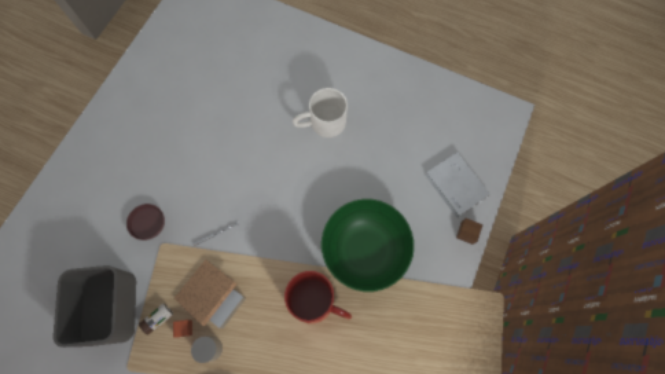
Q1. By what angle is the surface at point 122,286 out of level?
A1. 89 deg

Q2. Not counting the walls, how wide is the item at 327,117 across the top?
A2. 6.7 cm

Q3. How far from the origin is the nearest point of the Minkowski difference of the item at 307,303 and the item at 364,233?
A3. 1.3 cm

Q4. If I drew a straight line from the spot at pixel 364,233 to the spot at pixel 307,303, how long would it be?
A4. 16.2 cm

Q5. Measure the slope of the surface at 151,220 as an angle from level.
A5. 0 deg

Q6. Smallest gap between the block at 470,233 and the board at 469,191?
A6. 0.9 cm

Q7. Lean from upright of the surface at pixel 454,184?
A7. 90 deg

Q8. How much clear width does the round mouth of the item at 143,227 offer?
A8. 6.4 cm

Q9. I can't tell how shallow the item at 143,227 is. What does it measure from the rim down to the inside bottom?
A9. 1.4 cm

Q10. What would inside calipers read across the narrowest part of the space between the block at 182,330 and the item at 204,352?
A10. 2.0 cm

